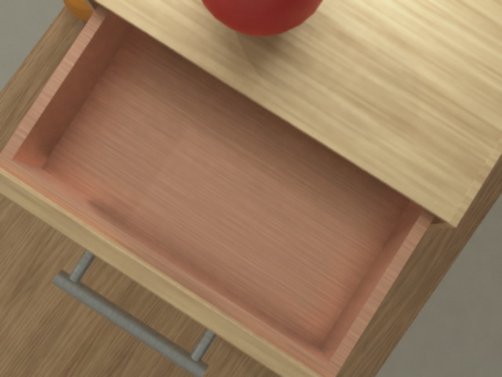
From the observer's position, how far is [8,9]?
1.767m

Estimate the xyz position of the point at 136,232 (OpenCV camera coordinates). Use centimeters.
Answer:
(-7.9, 3.0, 47.0)

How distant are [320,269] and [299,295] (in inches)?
0.94

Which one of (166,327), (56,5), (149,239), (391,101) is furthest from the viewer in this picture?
(56,5)

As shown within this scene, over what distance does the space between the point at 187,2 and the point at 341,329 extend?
227 mm

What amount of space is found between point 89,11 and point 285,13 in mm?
487

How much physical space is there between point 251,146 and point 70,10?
41.6 centimetres

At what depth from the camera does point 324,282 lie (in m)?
0.478

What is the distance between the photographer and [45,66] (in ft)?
2.735

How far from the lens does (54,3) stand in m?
1.766

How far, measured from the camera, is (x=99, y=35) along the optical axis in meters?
0.440

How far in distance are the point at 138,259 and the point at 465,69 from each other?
0.746ft

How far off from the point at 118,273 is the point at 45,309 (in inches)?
3.84

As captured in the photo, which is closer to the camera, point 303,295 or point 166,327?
point 303,295

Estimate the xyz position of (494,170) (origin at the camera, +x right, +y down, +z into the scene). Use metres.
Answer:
(0.294, -0.021, 0.819)

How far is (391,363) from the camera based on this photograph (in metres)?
1.694

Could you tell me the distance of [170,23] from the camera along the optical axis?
1.347 feet

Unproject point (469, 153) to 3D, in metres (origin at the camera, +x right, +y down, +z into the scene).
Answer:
(0.130, -0.021, 0.403)

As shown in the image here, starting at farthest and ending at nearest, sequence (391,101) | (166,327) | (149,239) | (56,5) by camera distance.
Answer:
(56,5)
(166,327)
(149,239)
(391,101)

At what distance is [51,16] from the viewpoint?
1.764 m

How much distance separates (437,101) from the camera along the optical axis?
405 millimetres

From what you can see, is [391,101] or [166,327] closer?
[391,101]

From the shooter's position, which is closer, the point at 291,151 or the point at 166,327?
the point at 291,151
